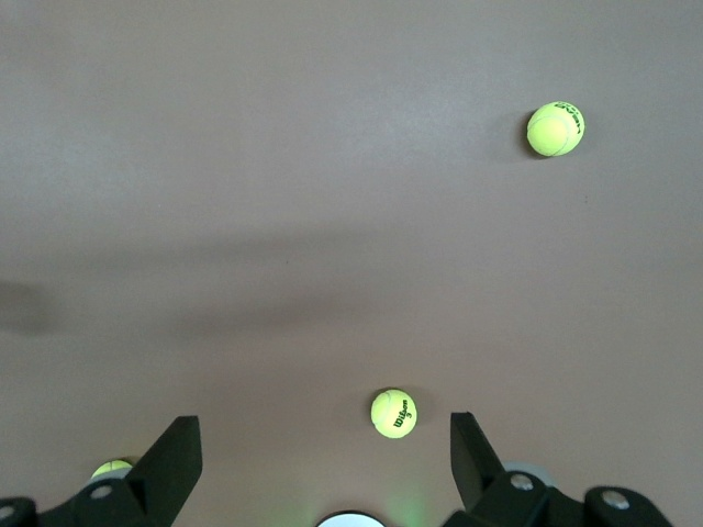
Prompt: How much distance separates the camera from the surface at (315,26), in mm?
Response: 547 mm

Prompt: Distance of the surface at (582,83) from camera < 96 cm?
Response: yes

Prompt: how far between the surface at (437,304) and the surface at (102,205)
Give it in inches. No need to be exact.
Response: 20 in

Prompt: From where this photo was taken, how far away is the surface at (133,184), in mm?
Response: 597 mm

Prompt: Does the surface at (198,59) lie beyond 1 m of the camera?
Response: no

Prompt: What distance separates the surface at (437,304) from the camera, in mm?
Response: 631 mm

